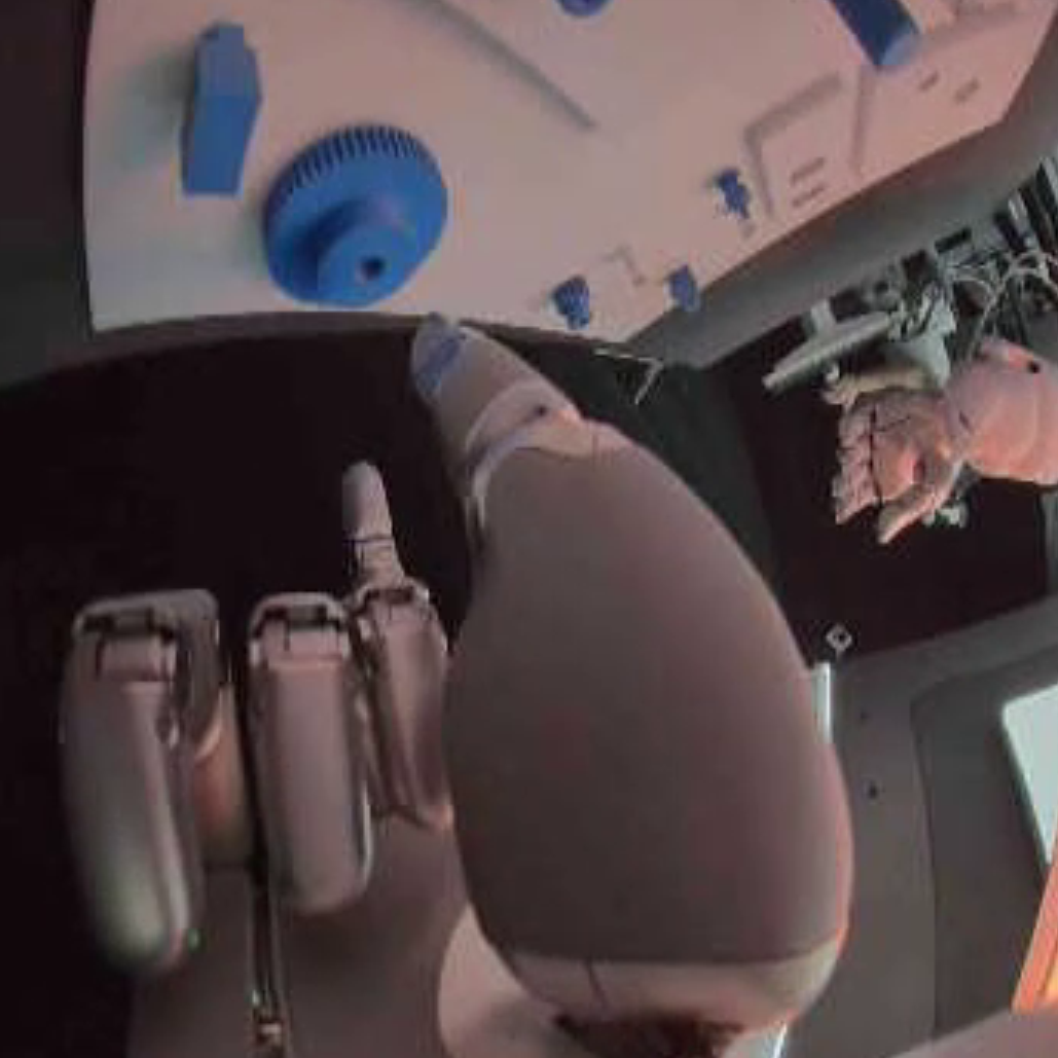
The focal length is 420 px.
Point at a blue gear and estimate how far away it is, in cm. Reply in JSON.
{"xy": [359, 211], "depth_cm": 10.3}
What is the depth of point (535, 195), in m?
0.146
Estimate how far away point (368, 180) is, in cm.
9.7
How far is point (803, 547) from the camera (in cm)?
199.8
